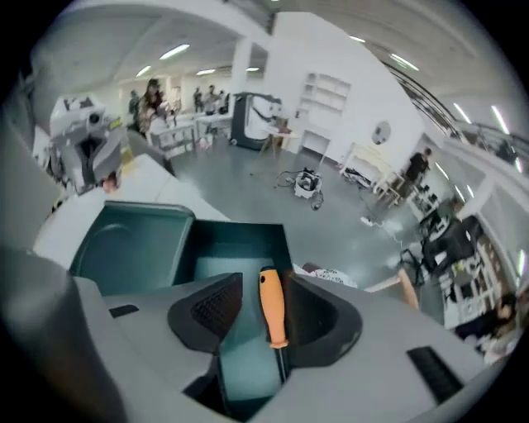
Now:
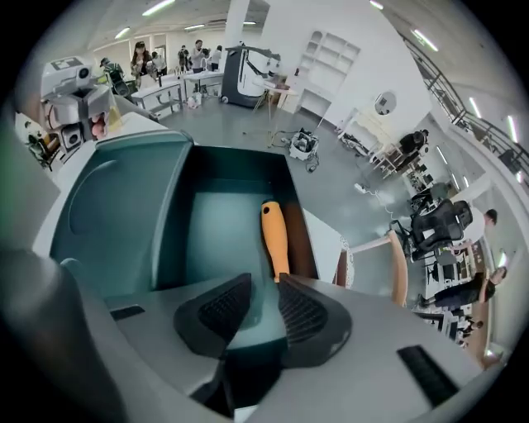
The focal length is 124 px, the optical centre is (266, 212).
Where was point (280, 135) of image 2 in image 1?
[285, 175]
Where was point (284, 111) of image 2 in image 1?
[288, 152]
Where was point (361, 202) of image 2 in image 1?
[369, 236]
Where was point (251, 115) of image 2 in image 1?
[258, 156]
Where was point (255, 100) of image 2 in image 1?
[261, 143]
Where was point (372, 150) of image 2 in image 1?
[374, 181]
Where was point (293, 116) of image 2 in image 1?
[297, 156]
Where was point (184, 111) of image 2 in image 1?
[197, 151]
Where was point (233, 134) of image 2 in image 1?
[241, 175]
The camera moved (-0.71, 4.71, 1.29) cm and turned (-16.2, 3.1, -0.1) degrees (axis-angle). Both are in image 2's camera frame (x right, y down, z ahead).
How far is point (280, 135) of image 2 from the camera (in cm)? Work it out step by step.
Same point in image 1: (285, 175)
Lens distortion: too large to triangulate
Depth by eye ≈ 161.1 cm
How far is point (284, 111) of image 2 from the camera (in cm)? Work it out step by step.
Same point in image 1: (288, 152)
Lens distortion: too large to triangulate
Depth by eye ≈ 210.5 cm
